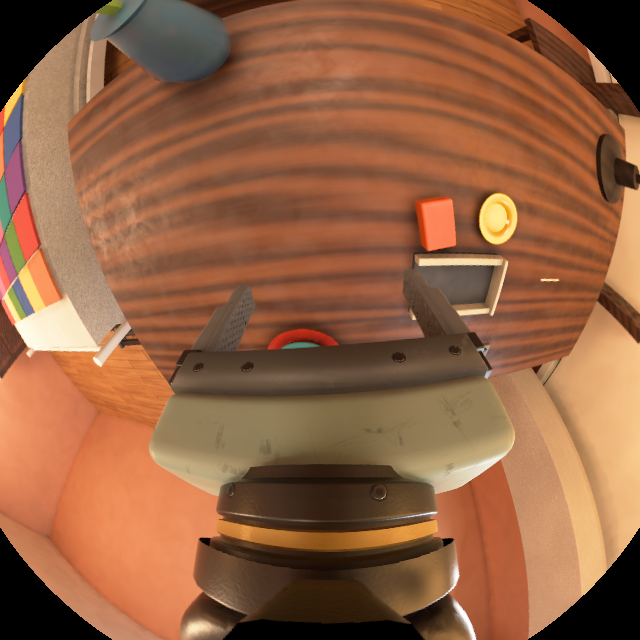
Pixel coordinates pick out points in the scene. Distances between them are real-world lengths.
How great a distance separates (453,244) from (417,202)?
0.081 m

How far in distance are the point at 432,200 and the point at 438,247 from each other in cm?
6.9

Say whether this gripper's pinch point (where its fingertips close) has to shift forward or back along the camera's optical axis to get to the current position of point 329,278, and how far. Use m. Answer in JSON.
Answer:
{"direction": "forward", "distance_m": 0.193}

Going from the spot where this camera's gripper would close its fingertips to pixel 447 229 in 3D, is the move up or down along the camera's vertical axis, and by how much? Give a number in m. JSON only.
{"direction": "up", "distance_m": 0.103}

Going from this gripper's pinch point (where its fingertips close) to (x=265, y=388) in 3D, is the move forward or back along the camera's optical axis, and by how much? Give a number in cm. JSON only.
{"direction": "back", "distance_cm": 9.6}

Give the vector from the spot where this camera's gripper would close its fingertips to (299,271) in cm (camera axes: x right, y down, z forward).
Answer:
(-3.6, -5.2, 18.7)

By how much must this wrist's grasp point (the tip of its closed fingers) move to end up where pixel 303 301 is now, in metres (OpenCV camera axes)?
(-0.032, -0.007, 0.219)

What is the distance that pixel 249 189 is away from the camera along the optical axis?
27.3cm

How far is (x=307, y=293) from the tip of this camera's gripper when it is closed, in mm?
212

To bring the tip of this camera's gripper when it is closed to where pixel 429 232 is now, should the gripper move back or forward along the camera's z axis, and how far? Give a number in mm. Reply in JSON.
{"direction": "forward", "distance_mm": 114}

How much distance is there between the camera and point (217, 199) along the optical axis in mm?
279

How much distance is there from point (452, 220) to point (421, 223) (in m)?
0.046

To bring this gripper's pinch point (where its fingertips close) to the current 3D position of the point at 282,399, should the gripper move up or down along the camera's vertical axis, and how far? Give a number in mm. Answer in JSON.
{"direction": "down", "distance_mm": 46}

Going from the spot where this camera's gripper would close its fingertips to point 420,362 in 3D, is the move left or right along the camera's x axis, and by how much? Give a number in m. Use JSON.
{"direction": "right", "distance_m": 0.027}

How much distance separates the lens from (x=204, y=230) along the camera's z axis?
30.6 centimetres

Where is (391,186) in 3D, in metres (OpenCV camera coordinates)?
(0.098, -0.182, 0.267)

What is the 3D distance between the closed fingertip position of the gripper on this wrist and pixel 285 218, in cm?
19.0

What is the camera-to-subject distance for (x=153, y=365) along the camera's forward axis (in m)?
1.658

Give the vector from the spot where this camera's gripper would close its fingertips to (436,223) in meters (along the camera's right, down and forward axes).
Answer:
(0.154, -0.108, 0.105)

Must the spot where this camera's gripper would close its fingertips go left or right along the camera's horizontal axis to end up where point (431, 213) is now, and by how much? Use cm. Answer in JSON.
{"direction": "right", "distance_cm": 14.4}
